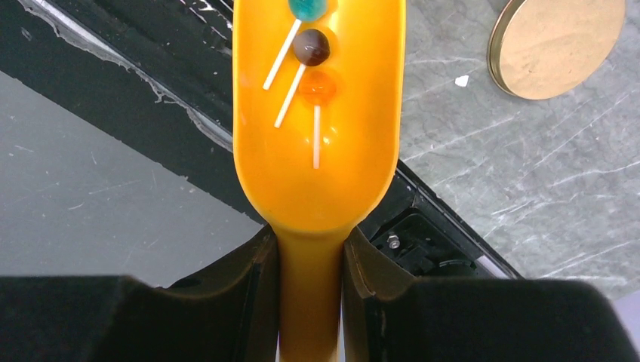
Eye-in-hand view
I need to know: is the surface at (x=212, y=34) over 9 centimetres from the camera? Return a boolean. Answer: true
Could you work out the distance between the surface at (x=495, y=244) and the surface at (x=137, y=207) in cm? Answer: 34.5
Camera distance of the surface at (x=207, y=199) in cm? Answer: 26.9
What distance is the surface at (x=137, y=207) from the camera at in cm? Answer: 26.6
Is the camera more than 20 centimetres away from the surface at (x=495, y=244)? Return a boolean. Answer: true
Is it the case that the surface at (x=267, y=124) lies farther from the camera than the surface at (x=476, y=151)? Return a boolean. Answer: false
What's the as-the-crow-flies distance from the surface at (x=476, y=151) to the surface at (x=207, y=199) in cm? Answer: 22.7
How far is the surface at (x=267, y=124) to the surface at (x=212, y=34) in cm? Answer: 12.4
